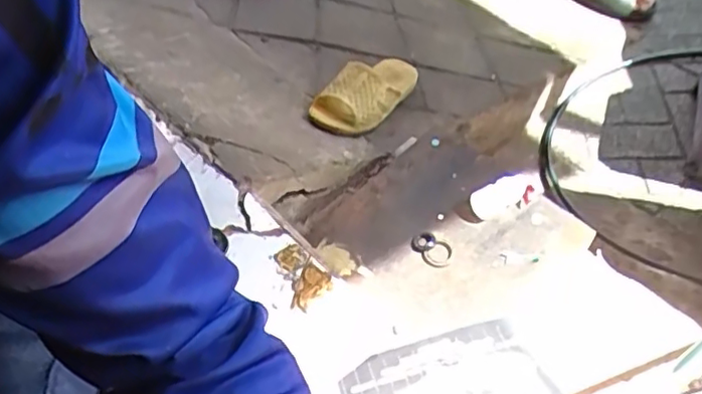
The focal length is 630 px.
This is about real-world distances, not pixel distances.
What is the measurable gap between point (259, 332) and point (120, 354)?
6.3cm

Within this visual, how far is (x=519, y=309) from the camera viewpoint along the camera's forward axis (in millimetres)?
801

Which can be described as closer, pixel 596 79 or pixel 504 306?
pixel 504 306

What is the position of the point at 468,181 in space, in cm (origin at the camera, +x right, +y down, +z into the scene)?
(17.0, -2.3, 92.0)

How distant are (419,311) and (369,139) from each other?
1.132ft

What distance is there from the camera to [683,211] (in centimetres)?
120.9

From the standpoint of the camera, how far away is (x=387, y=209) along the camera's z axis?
911 mm

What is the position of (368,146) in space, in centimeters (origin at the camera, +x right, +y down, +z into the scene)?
(2.9, -8.4, 104.4)

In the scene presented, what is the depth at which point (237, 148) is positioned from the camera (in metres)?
0.85

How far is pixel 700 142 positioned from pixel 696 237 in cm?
18.6

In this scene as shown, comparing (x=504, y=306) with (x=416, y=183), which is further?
(x=416, y=183)

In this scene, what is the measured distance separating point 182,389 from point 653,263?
1.02 meters

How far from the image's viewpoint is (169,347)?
26.6 cm

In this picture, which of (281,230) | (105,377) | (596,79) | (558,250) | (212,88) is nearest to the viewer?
(105,377)

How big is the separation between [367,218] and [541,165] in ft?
1.81

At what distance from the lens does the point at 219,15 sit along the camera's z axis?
1297 millimetres

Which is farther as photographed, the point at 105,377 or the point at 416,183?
the point at 416,183

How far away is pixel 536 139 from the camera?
135.2 cm

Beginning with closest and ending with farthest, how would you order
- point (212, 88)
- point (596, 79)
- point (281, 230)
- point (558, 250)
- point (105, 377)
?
point (105, 377) → point (281, 230) → point (558, 250) → point (212, 88) → point (596, 79)

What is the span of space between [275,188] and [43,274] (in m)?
0.64

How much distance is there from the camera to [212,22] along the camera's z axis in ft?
4.13

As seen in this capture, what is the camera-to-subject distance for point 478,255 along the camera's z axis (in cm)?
84.1

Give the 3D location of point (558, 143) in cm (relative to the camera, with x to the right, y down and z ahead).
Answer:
(47.1, -12.2, 143.7)
